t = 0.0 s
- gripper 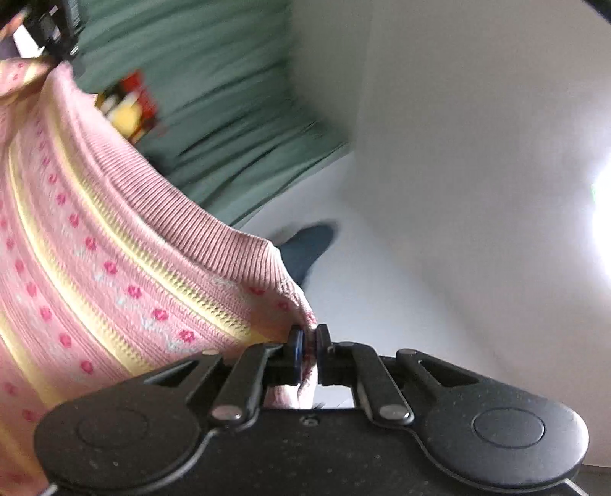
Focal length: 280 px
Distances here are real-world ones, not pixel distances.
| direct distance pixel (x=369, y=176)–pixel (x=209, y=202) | 97 centimeters |
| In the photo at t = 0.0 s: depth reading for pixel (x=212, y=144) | 158 centimeters |
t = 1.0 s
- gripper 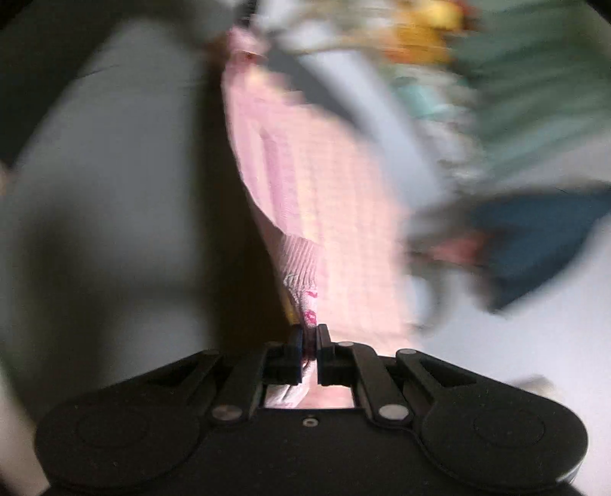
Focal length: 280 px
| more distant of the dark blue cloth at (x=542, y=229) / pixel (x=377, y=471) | the dark blue cloth at (x=542, y=229) |
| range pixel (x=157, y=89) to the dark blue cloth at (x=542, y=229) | 137 centimeters |
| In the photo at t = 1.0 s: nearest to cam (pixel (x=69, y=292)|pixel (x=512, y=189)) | pixel (x=69, y=292) |
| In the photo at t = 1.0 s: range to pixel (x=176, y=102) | 26 centimeters |
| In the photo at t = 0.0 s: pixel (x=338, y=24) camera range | 104 centimeters |
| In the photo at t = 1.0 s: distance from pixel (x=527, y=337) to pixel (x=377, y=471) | 167 centimeters |
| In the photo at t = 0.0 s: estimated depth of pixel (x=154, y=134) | 131 centimeters |
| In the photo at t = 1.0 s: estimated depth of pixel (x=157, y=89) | 24 centimeters |
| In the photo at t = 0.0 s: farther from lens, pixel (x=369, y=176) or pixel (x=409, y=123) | pixel (x=369, y=176) |
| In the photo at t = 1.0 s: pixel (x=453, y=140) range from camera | 111 centimeters |
